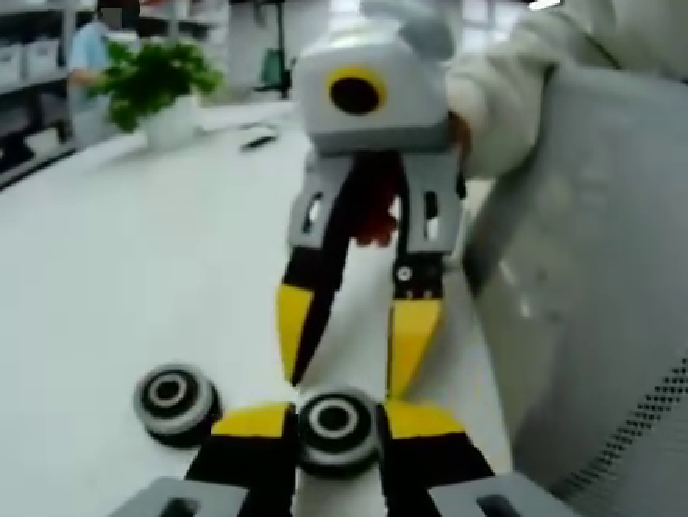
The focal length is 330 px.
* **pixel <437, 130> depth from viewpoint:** 15.0 centimetres
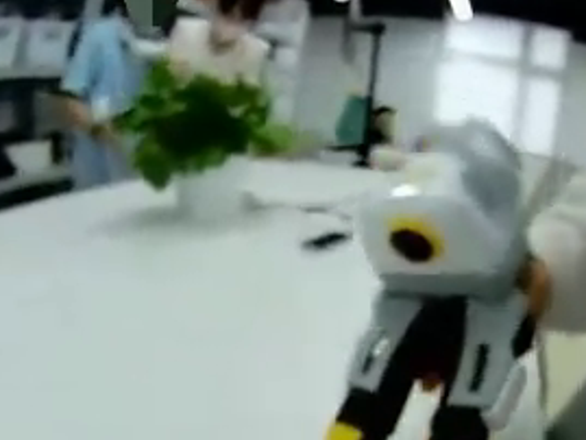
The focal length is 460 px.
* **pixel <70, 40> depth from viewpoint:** 218.0 centimetres
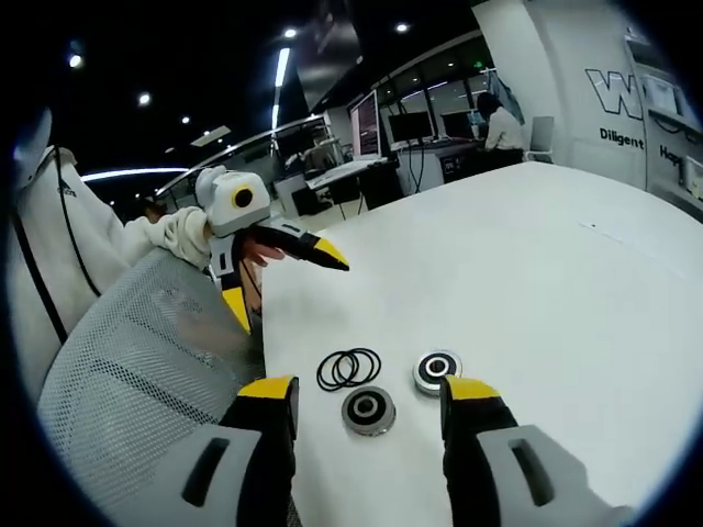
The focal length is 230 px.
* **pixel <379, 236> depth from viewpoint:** 46.4 centimetres
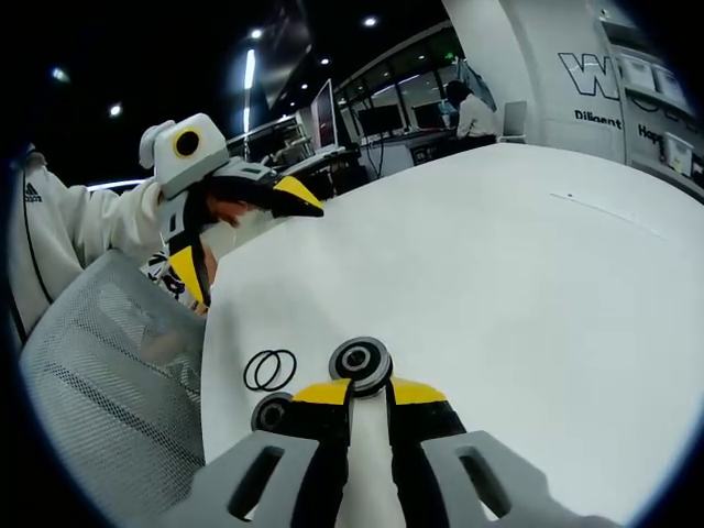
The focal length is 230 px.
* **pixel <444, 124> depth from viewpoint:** 183.5 centimetres
